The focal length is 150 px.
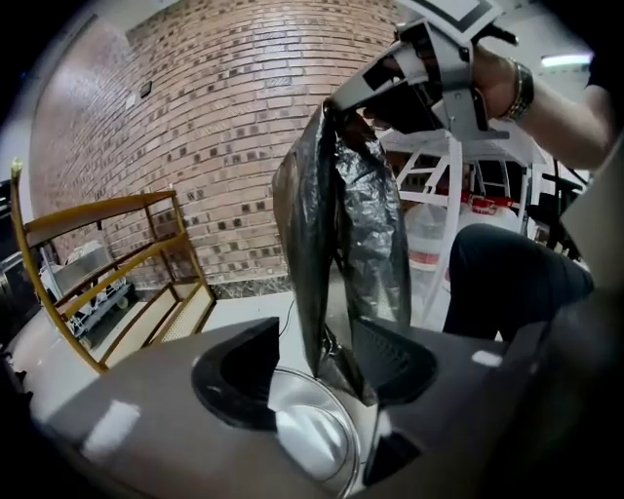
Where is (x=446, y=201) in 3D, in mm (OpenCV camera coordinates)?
(336, -120, 300)

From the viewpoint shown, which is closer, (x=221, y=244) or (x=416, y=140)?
(x=416, y=140)

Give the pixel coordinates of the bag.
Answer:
[341,224]

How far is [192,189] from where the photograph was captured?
580mm

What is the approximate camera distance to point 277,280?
81.1 centimetres

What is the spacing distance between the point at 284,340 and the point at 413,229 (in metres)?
0.762

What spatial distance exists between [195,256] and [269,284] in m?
0.453

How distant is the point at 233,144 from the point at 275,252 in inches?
22.54

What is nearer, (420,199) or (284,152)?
(420,199)

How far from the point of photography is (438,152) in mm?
420

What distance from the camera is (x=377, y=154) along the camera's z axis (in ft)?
0.415

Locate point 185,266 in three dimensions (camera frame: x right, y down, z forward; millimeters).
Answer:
(-780, 114, 711)

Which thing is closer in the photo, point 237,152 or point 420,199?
point 420,199

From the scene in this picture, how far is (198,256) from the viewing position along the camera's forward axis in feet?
2.320

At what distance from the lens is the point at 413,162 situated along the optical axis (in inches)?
18.21

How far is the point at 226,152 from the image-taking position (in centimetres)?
55.0

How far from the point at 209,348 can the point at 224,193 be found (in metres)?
0.762

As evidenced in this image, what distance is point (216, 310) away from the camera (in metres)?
0.719
